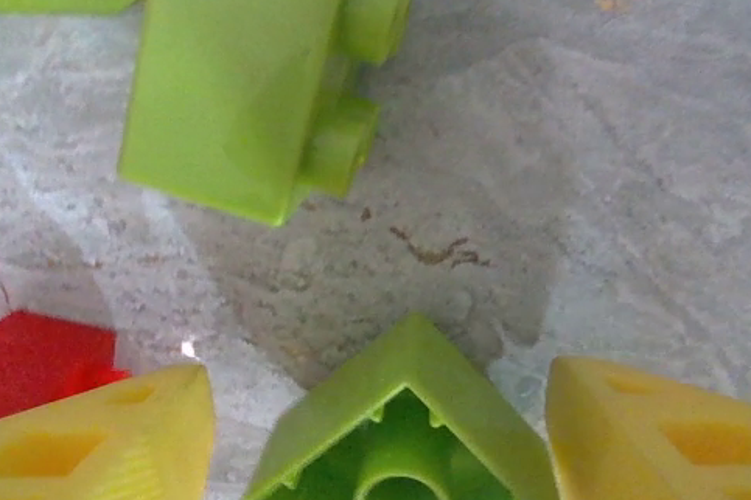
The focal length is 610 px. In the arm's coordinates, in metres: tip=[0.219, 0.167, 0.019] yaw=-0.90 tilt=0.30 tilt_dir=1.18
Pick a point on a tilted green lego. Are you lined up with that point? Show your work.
Tilted green lego: at (341, 424)
Going straight down, the gripper lands at: (380, 390)
Gap right in the image ≈ -0.003 m
Gap up in the image ≈ 0.002 m
Image right, in the arm's axes = (cos(yaw), sin(yaw)) = (cos(-0.90), sin(-0.90)) = (0.622, -0.783)
Image up, in the arm's axes = (-sin(yaw), cos(yaw)) = (0.783, 0.622)
Move = gap right × image right + gap up × image up = -0.003 × (0.622, -0.783) + 0.002 × (0.783, 0.622) = (0.000, 0.004) m
Target = tip + move = (0.219, 0.167) + (0.000, 0.004) = (0.219, 0.171) m
Distance to move = √(0.000² + 0.004²) = 0.004 m
Lined up (within 0.02 m)? 0.004 < 0.02, so yes
